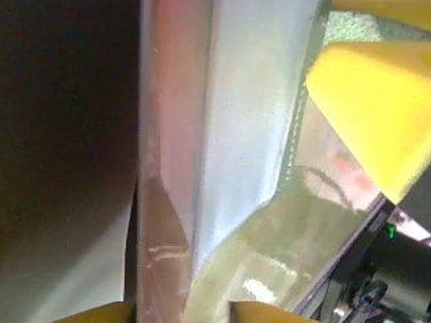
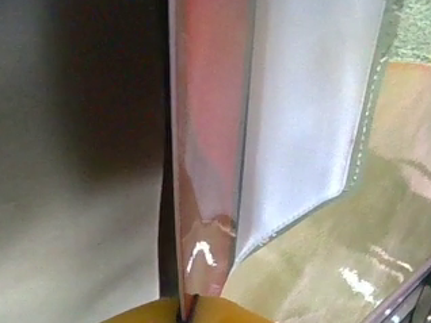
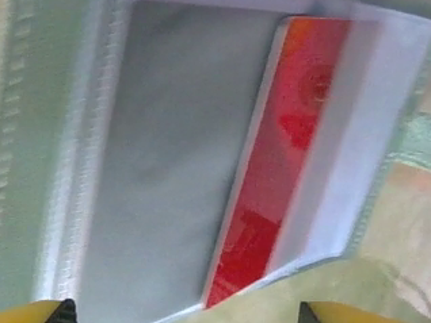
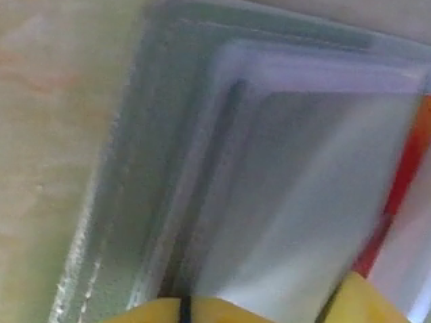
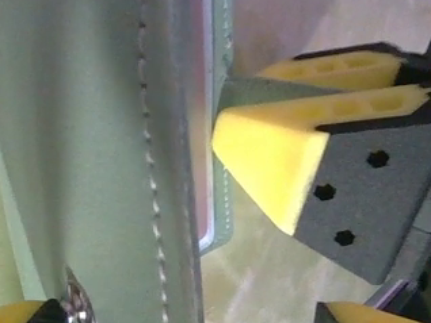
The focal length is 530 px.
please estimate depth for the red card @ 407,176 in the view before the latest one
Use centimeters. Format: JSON {"value_cm": 15.0}
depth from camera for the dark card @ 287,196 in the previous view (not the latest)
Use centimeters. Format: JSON {"value_cm": 11.3}
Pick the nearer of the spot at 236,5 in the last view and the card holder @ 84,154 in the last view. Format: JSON {"value": "card holder @ 84,154 in the last view"}
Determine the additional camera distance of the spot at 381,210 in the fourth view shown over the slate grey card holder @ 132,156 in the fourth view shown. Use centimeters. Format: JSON {"value_cm": 6.2}
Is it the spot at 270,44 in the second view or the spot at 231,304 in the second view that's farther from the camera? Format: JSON {"value": "spot at 270,44 in the second view"}
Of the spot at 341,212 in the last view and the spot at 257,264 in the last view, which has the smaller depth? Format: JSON {"value": "spot at 341,212 in the last view"}
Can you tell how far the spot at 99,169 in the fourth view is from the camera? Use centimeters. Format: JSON {"value_cm": 8.2}
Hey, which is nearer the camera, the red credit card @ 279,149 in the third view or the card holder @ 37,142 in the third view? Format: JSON {"value": "card holder"}
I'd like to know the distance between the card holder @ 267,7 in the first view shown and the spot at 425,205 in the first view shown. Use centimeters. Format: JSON {"value_cm": 6.4}
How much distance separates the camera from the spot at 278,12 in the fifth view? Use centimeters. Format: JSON {"value_cm": 20.9}
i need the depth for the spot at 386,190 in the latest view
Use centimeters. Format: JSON {"value_cm": 15.6}
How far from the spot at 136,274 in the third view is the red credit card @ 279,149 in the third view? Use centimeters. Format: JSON {"value_cm": 5.2}
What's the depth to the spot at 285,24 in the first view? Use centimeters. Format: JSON {"value_cm": 13.9}
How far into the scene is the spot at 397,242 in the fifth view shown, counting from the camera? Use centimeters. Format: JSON {"value_cm": 16.5}
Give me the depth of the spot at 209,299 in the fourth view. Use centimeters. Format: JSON {"value_cm": 9.0}
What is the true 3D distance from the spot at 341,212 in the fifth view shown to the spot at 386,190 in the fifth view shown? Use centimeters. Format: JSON {"value_cm": 1.5}
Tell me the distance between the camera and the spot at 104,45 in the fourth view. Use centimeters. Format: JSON {"value_cm": 7.2}
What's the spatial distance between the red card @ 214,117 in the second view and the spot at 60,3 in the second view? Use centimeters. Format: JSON {"value_cm": 3.8}
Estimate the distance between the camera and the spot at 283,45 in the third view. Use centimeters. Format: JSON {"value_cm": 12.9}
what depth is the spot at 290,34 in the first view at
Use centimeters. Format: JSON {"value_cm": 14.6}
